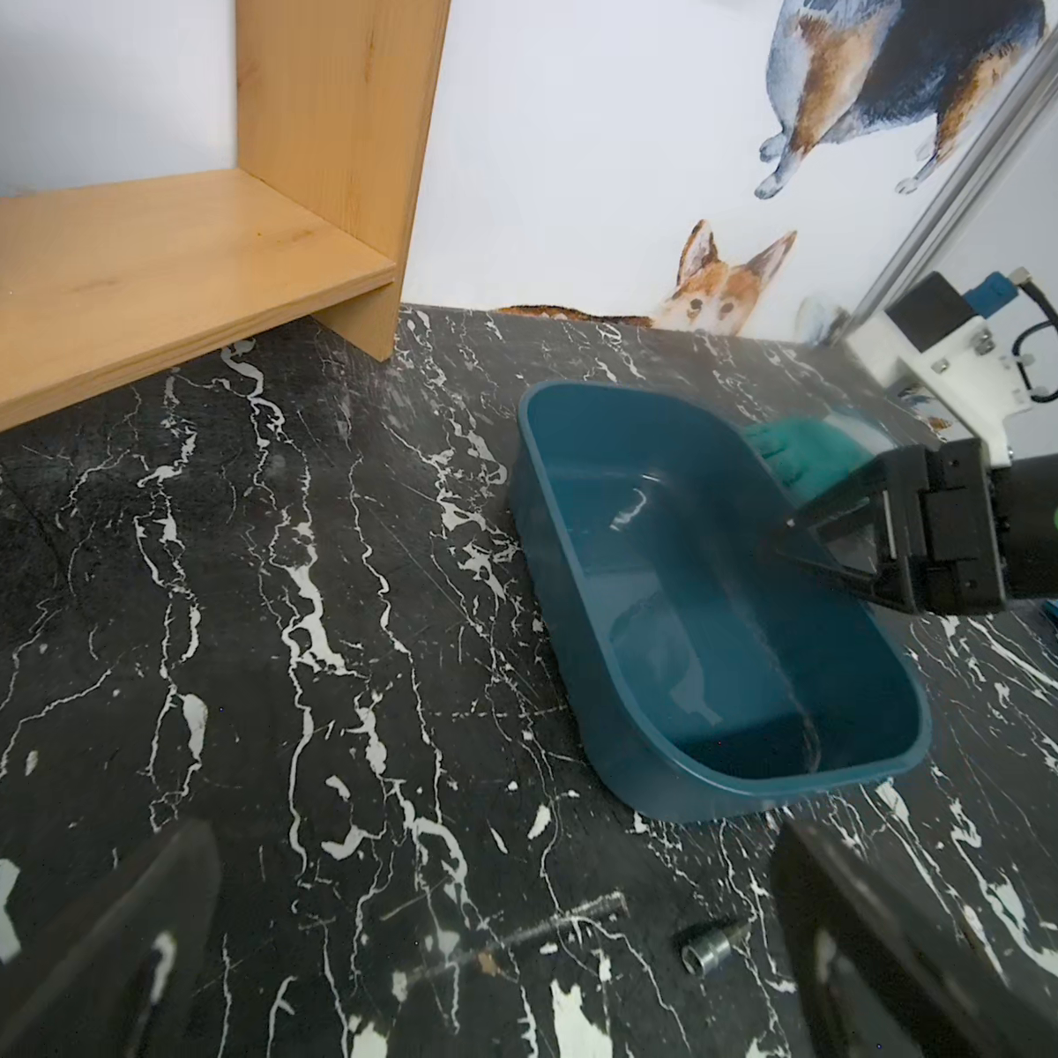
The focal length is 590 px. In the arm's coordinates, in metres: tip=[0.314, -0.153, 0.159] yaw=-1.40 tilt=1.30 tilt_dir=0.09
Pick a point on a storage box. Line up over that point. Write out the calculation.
Storage box: pixel (678, 778)
Spot straight below the gripper: (366, 1024)
Gap right in the image ≈ 0.100 m
Gap up in the image ≈ 0.067 m
Image right, in the arm's axes = (cos(yaw), sin(yaw)) = (cos(-1.40), sin(-1.40)) = (0.170, -0.985)
Image up, in the arm's axes = (-sin(yaw), cos(yaw)) = (0.985, 0.170)
Move = gap right × image right + gap up × image up = 0.100 × (0.170, -0.985) + 0.067 × (0.985, 0.170) = (0.083, -0.087) m
Target = tip + move = (0.314, -0.153) + (0.083, -0.087) = (0.397, -0.240) m
Length of the move = √(0.083² + (-0.087)²) = 0.120 m
Lined up already (within 0.02 m)? 0.120 ≥ 0.02, so no
